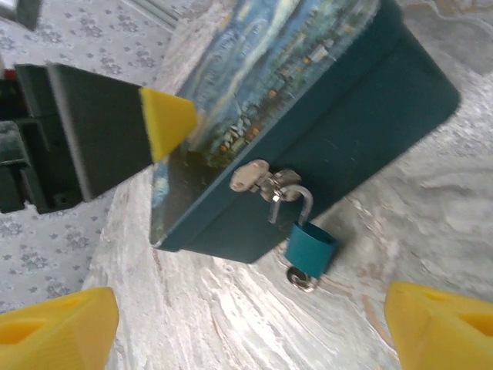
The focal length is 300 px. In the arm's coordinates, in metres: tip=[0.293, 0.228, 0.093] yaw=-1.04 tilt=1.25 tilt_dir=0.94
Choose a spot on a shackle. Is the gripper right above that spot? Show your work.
Shackle: at (296, 203)
Spot straight below the gripper: (386, 325)
Error right in the picture ≈ -0.021 m
Error up in the picture ≈ 0.065 m
Picture right, in the arm's axes = (cos(yaw), sin(yaw)) = (cos(-1.04), sin(-1.04)) = (0.506, -0.862)
Picture up, in the arm's axes = (-sin(yaw), cos(yaw)) = (0.862, 0.506)
Move = error right · picture right + error up · picture up = -0.021 · (0.506, -0.862) + 0.065 · (0.862, 0.506) = (0.045, 0.051) m
Goal = tip + move = (0.293, 0.228) + (0.045, 0.051) = (0.338, 0.279) m
Distance to move = √(0.045² + 0.051²) = 0.068 m
Lined up (within 0.02 m)? 0.068 ≥ 0.02, so no
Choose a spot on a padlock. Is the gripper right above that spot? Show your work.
Padlock: at (310, 247)
Spot straight below the gripper: (386, 325)
Error right in the picture ≈ -0.019 m
Error up in the picture ≈ 0.039 m
Picture right, in the arm's axes = (cos(yaw), sin(yaw)) = (cos(-1.04), sin(-1.04)) = (0.506, -0.862)
Picture up, in the arm's axes = (-sin(yaw), cos(yaw)) = (0.862, 0.506)
Move = error right · picture right + error up · picture up = -0.019 · (0.506, -0.862) + 0.039 · (0.862, 0.506) = (0.024, 0.036) m
Goal = tip + move = (0.293, 0.228) + (0.024, 0.036) = (0.317, 0.264) m
Distance to move = √(0.024² + 0.036²) = 0.043 m
Lined up (within 0.02 m)? 0.043 ≥ 0.02, so no
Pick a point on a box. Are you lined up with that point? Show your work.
Box: at (338, 116)
Spot straight below the gripper: (386, 325)
Error right in the picture ≈ 0.032 m, ignoring height (the point only appears left of the landing spot because of the viewpoint)
Error up in the picture ≈ 0.072 m
Picture right, in the arm's axes = (cos(yaw), sin(yaw)) = (cos(-1.04), sin(-1.04)) = (0.506, -0.862)
Picture up, in the arm's axes = (-sin(yaw), cos(yaw)) = (0.862, 0.506)
Move = error right · picture right + error up · picture up = 0.032 · (0.506, -0.862) + 0.072 · (0.862, 0.506) = (0.078, 0.009) m
Goal = tip + move = (0.293, 0.228) + (0.078, 0.009) = (0.371, 0.237) m
Distance to move = √(0.078² + 0.009²) = 0.079 m
Lined up (within 0.02 m)? 0.079 ≥ 0.02, so no
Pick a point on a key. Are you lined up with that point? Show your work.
Key: at (300, 280)
Spot straight below the gripper: (386, 325)
Error right in the picture ≈ -0.045 m
Error up in the picture ≈ 0.031 m
Picture right, in the arm's axes = (cos(yaw), sin(yaw)) = (cos(-1.04), sin(-1.04)) = (0.506, -0.862)
Picture up, in the arm's axes = (-sin(yaw), cos(yaw)) = (0.862, 0.506)
Move = error right · picture right + error up · picture up = -0.045 · (0.506, -0.862) + 0.031 · (0.862, 0.506) = (0.004, 0.054) m
Goal = tip + move = (0.293, 0.228) + (0.004, 0.054) = (0.297, 0.282) m
Distance to move = √(0.004² + 0.054²) = 0.054 m
Lined up (within 0.02 m)? 0.054 ≥ 0.02, so no
